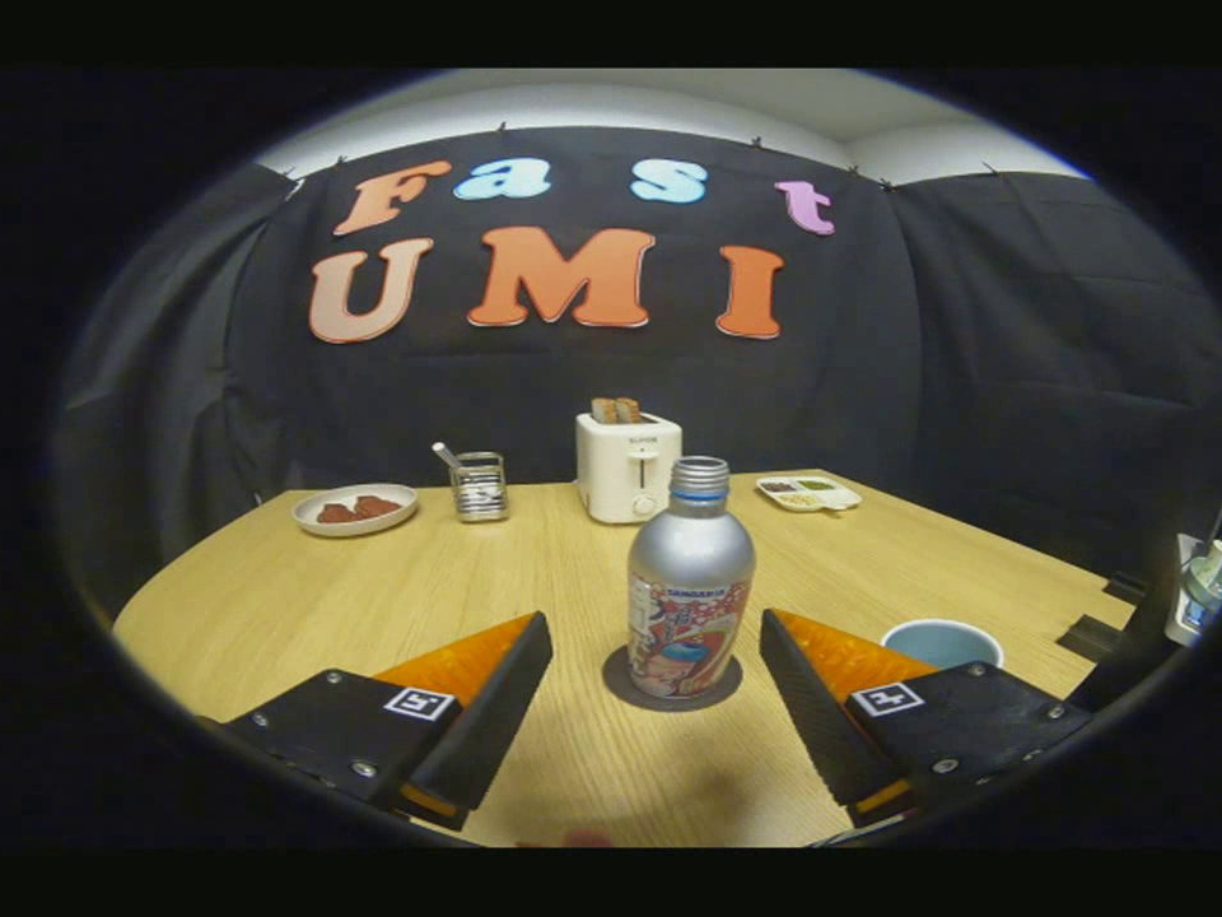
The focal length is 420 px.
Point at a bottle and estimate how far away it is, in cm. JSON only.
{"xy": [691, 558], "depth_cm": 18.7}
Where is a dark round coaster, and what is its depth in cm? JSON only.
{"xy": [618, 676], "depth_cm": 24.8}
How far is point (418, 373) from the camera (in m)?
0.64
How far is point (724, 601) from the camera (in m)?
0.19
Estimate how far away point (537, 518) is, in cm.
55.1
